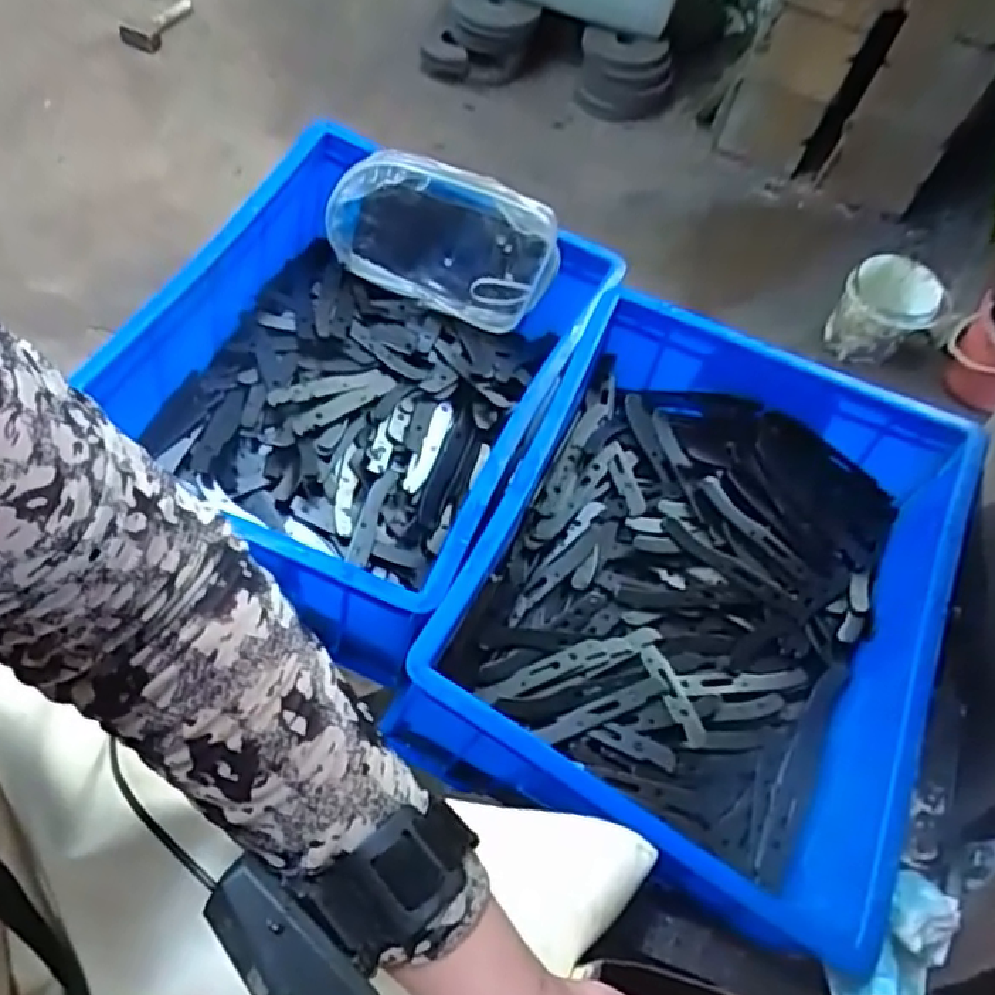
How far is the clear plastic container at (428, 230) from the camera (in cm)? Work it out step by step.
Opposite edges: (333, 189), (551, 282)
True size ≈ 20.5 cm
Size in pixels = √((551 - 333)² + (282 - 189)²) = 237 px
Focal length ≈ 840 px
Depth = focal length · true size / size in pixels = 840 · 20.5 / 237 = 72.7 cm
